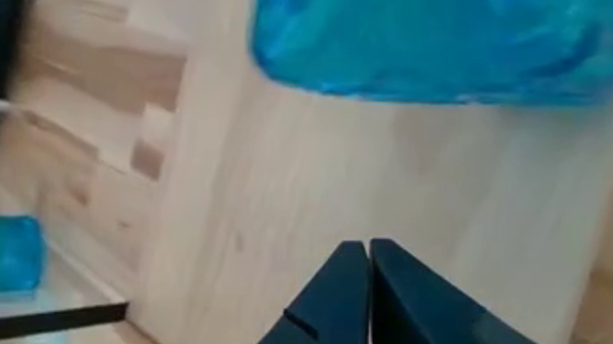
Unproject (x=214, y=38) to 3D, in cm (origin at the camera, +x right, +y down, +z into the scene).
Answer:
(-4.3, -6.3, 27.1)

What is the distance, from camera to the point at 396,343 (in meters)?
0.080

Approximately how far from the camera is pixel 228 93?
0.856ft

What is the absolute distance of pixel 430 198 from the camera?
0.192 meters

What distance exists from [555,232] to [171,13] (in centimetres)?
28.5

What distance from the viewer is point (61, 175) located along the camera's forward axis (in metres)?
0.444

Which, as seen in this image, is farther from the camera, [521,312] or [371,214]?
[371,214]

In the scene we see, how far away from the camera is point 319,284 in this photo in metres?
0.084

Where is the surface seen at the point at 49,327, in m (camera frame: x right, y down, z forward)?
(-0.119, 0.071, 0.267)

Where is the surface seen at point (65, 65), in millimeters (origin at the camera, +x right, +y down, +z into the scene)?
(-191, -85, 457)

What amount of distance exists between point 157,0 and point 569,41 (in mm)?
312

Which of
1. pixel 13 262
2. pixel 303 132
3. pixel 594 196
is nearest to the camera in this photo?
pixel 594 196

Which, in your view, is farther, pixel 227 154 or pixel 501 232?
pixel 227 154

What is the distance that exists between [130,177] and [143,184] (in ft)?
0.050

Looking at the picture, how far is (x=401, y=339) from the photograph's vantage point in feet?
0.251

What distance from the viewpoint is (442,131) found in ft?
0.627

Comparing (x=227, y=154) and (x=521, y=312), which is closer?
(x=521, y=312)

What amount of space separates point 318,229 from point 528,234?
80mm

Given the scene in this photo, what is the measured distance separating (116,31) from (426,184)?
299 millimetres

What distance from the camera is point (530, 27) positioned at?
12.0 centimetres

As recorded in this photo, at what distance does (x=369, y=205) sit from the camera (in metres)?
0.208

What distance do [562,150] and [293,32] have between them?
3.90 inches

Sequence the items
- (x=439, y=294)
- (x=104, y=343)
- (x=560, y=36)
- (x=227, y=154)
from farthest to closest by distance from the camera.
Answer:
1. (x=104, y=343)
2. (x=227, y=154)
3. (x=560, y=36)
4. (x=439, y=294)
